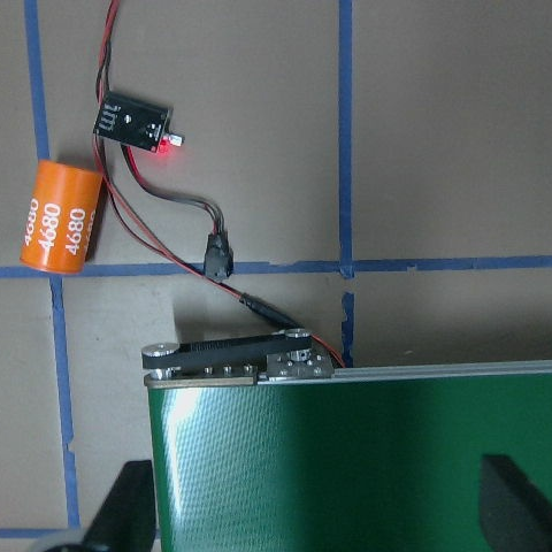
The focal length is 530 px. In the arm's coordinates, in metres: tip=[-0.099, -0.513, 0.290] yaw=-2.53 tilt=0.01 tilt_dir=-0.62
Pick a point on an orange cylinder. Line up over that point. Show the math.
Orange cylinder: pixel (59, 223)
Where the gripper would land: (290, 311)
Error right in the picture ≈ -0.173 m
Error up in the picture ≈ 0.077 m
Picture right, in the arm's axes = (cos(yaw), sin(yaw)) = (cos(-2.53), sin(-2.53)) = (-0.819, -0.574)
Picture up, in the arm's axes = (-sin(yaw), cos(yaw)) = (0.574, -0.819)
Move = error right × picture right + error up × picture up = -0.173 × (-0.819, -0.574) + 0.077 × (0.574, -0.819) = (0.186, 0.036) m
New position = tip + move = (-0.099, -0.513) + (0.186, 0.036) = (0.087, -0.477) m
Length of the move = √(0.186² + 0.036²) = 0.189 m
Already lined up (within 0.02 m)? 0.189 ≥ 0.02, so no
